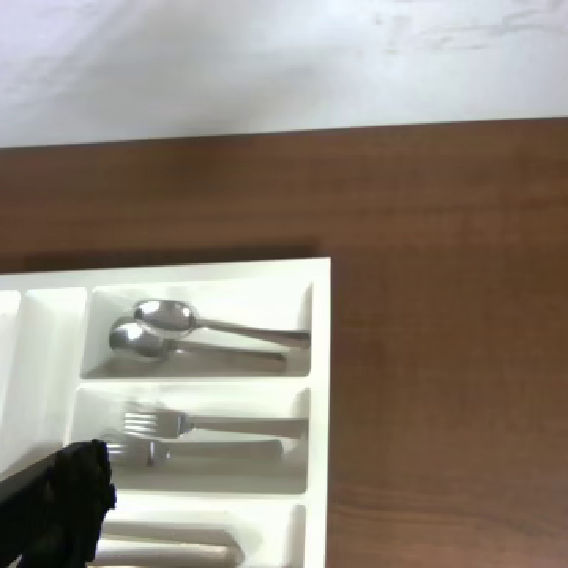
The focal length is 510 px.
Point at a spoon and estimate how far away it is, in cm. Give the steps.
Pixel: (134, 344)
Edge pixels: (109, 333), (270, 372)
Size in the image = √((270 − 109)² + (372 − 333)²) = 166 px
Real size ≈ 17.8 cm
Distance = focal length × real size / size in the image = 510 × 17.8 / 166 = 54.7 cm
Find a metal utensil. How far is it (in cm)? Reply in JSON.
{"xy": [138, 452], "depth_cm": 52.0}
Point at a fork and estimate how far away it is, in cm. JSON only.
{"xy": [152, 423], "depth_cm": 51.9}
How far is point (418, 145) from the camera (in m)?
0.582
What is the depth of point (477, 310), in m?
0.511
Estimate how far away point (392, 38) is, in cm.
47.7
